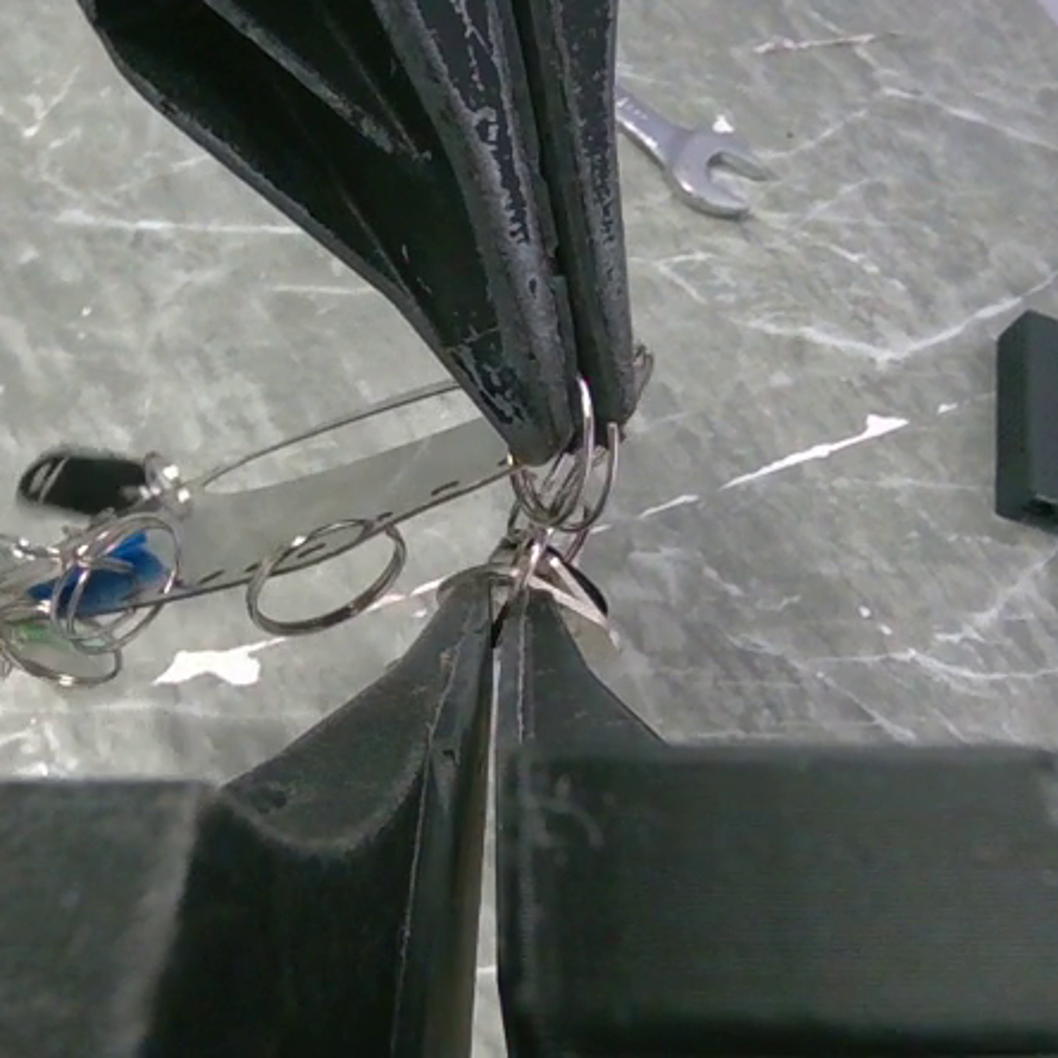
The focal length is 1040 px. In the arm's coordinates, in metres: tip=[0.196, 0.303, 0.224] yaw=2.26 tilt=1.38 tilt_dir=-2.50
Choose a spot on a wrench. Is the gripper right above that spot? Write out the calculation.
Wrench: pixel (692, 151)
Where the gripper would land: (389, 853)
Offset right in the image ~ 0.122 m
Offset up in the image ~ 0.329 m
Image right, in the arm's axes = (cos(yaw), sin(yaw)) = (cos(2.26), sin(2.26)) = (-0.636, 0.772)
Image up, in the arm's axes = (-sin(yaw), cos(yaw)) = (-0.772, -0.636)
Move = offset right * image right + offset up * image up = 0.122 * (-0.636, 0.772) + 0.329 * (-0.772, -0.636) = (-0.332, -0.115) m
New position = tip + move = (0.196, 0.303) + (-0.332, -0.115) = (-0.136, 0.188) m
Distance to move = sqrt((-0.332)**2 + (-0.115)**2) = 0.351 m
Lined up (within 0.02 m)? 0.351 >= 0.02, so no
